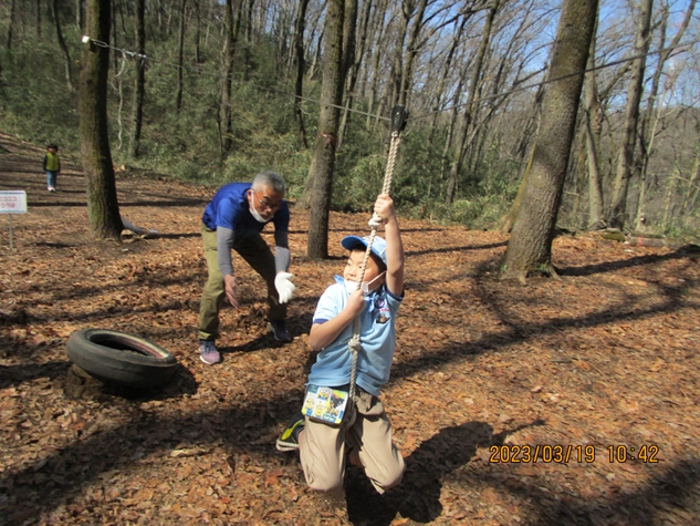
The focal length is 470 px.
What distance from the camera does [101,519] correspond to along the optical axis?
251cm

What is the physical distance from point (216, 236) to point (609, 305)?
5410mm

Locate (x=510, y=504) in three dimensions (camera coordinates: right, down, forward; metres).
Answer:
(1.02, 1.54, 3.01)

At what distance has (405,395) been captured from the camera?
414cm

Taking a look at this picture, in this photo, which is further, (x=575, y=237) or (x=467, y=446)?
(x=575, y=237)

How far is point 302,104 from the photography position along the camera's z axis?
22196 millimetres

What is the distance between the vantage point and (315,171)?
736 cm

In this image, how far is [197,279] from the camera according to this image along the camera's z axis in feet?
20.1

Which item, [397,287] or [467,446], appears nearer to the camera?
[397,287]

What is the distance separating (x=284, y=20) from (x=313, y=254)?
33426mm

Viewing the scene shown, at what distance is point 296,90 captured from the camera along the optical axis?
21.5m

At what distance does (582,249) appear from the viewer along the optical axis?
965 cm

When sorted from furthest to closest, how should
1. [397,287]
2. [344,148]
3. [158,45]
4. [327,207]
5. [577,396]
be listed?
[158,45]
[344,148]
[327,207]
[577,396]
[397,287]

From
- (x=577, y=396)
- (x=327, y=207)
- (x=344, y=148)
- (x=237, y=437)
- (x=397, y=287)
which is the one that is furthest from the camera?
(x=344, y=148)

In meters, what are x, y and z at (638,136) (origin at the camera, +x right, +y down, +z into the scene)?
(15.00, -6.55, 24.52)

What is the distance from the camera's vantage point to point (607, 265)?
8.53m

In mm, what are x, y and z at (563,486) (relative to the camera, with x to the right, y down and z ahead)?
(1454, 1521, 3217)

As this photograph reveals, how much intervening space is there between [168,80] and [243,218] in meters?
27.8

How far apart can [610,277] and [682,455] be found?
15.2 ft

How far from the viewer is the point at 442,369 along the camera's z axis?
465 centimetres

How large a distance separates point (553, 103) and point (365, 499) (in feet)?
20.0

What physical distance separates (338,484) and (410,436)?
1.17 m
